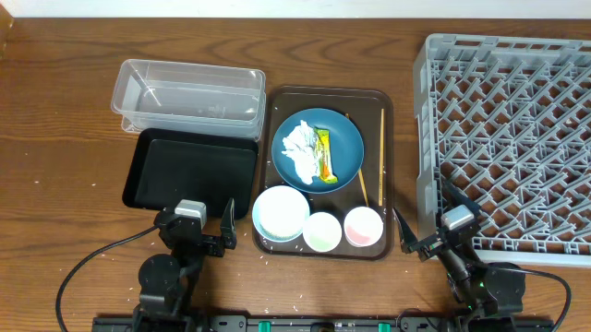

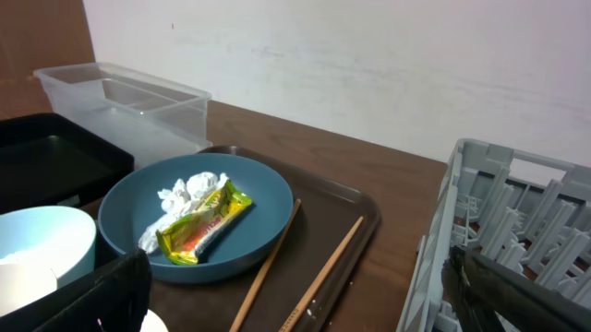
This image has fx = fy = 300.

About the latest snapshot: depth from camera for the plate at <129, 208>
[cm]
33.9 cm
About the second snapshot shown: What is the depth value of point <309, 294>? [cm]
28.1 cm
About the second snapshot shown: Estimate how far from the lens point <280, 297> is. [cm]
28.1 cm
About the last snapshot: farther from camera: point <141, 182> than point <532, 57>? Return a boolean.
false
